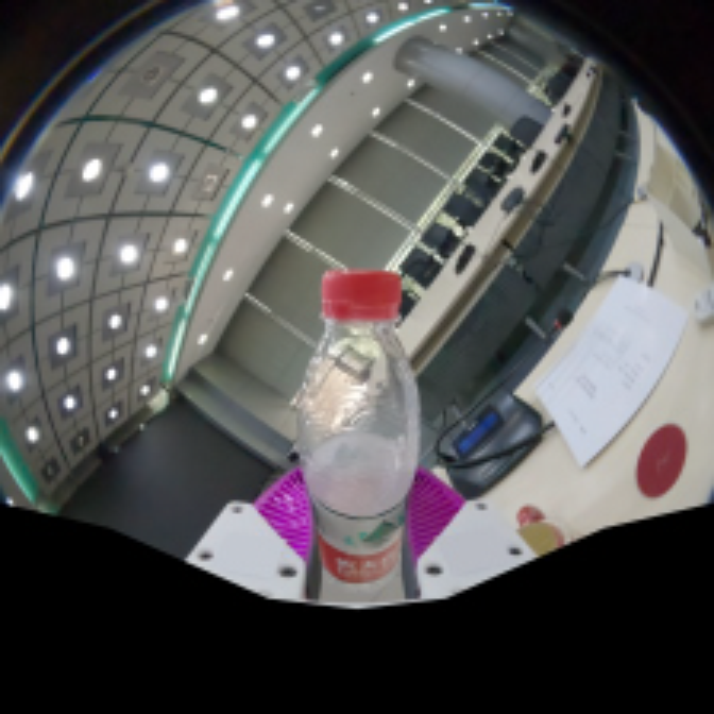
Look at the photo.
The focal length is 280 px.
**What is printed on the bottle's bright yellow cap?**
The bottle's cap is red, not yellow, and no print can be made out on it.

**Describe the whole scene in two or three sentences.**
A fisheye view shows a large meeting room with long curved desks, rows of dark chairs and a ceiling dotted with bright lights and edged in teal. In front, a clear bottle with a red cap stands between the purple fingers of a gripper. On the pale desk to the right are a sheet of paper, a dark device with a blue screen and a flat red disc.

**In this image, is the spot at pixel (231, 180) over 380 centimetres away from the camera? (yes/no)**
no

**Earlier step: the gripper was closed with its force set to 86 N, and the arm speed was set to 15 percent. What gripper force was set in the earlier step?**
86 N

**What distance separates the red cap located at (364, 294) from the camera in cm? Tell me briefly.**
9 centimetres, roughly.

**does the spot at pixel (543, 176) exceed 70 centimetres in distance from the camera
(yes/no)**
yes

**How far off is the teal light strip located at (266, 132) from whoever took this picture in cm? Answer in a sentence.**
I'd say 211 centimetres.

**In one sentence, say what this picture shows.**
A gripper with purple fingers is at a clear plastic bottle with a red cap, in a large meeting room seen through a fisheye lens.

